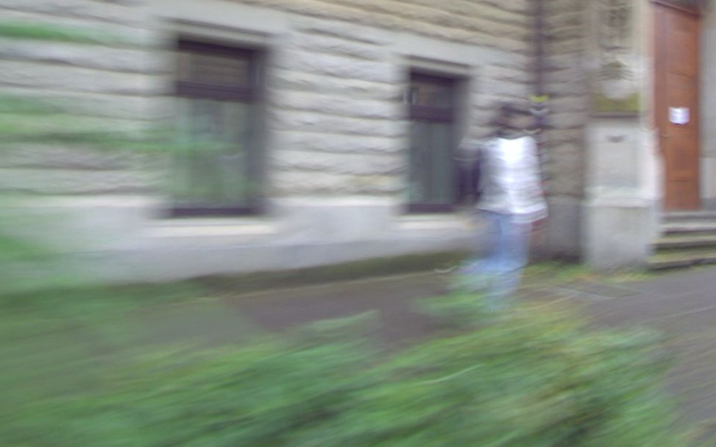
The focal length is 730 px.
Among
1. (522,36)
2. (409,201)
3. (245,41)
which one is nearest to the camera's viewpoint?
(245,41)

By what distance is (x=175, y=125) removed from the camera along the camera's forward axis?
22.9 ft

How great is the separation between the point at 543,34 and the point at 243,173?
4341mm

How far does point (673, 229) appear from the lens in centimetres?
952

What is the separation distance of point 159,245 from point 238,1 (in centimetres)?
233

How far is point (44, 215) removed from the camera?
5977 mm

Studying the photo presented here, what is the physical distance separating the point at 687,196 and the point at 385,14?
585 centimetres

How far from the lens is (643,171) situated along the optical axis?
343 inches

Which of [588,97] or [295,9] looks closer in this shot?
[295,9]

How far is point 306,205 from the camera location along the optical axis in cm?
736

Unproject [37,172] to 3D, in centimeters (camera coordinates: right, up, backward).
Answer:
(-256, 40, -598)

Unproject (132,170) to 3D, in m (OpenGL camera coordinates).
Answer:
(-1.94, 0.45, -6.39)

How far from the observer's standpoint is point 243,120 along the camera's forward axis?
740 cm

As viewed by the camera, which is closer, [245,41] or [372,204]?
[245,41]

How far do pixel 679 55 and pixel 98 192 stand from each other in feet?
28.2

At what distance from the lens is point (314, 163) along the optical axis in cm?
743

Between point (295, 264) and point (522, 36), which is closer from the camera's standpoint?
point (295, 264)

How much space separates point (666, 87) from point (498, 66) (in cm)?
317

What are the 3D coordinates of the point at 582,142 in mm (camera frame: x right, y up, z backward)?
(2790, 974, -8817)

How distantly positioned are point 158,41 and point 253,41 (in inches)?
34.9

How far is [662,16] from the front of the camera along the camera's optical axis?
33.7 ft

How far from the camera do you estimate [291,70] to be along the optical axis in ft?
23.7

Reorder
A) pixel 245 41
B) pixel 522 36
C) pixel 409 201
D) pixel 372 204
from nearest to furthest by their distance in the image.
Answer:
pixel 245 41, pixel 372 204, pixel 409 201, pixel 522 36
